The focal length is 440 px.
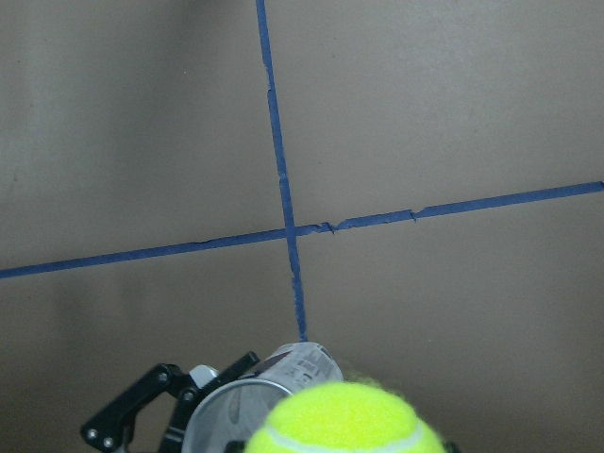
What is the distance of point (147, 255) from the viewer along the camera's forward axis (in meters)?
0.477

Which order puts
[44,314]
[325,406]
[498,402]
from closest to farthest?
[325,406]
[498,402]
[44,314]

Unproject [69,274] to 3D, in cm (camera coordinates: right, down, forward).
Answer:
(-26.2, 5.5, 48.8)

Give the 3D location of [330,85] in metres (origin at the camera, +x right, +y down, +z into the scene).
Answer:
(0.030, -0.151, 0.472)

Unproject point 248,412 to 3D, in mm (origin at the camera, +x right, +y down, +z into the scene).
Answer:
(-31, 108, 250)

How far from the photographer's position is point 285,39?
1.604 ft

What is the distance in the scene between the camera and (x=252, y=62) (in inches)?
19.31

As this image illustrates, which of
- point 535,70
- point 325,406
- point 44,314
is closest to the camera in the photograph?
point 325,406

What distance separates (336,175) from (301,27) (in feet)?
0.573

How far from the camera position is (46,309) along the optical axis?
0.486 metres

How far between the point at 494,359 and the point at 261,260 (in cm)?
24.4

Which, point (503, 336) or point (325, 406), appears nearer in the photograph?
point (325, 406)

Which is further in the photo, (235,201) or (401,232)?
(235,201)

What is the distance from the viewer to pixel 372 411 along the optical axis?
0.144 m

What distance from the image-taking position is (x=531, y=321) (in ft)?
1.337

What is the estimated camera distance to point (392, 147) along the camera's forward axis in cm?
45.2

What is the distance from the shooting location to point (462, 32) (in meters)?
0.458

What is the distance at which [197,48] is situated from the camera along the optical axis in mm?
504

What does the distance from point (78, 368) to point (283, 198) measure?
28.7 cm

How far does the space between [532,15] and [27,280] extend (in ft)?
2.030

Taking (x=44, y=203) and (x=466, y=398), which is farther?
(x=44, y=203)

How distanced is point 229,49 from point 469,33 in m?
0.261
